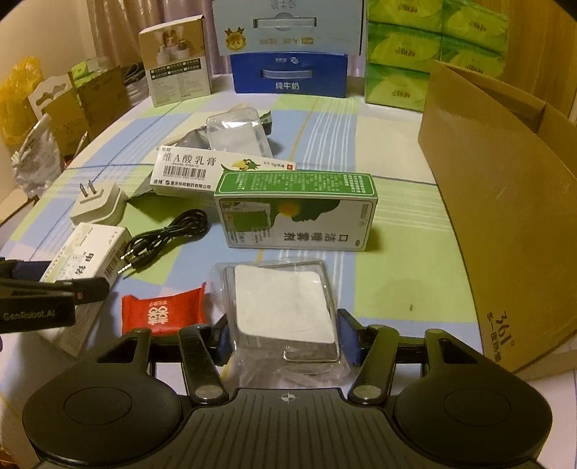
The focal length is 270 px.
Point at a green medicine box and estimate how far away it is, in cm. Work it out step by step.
Position in the image: (323, 210)
Opposite edges: (217, 207), (374, 212)
Apparent size = sqrt((374 - 217)**2 + (212 - 207)**2) = 157 px
Real size ~ 11.0 cm
Depth = focal length * real size / apparent size = 270 * 11.0 / 157 = 18.9 cm
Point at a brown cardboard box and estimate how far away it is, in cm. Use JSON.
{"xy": [500, 150], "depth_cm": 13.3}
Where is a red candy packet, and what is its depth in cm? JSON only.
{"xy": [165, 315], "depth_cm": 15.3}
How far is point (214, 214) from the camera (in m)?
0.245
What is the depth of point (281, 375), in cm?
11.7
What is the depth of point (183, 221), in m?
0.223
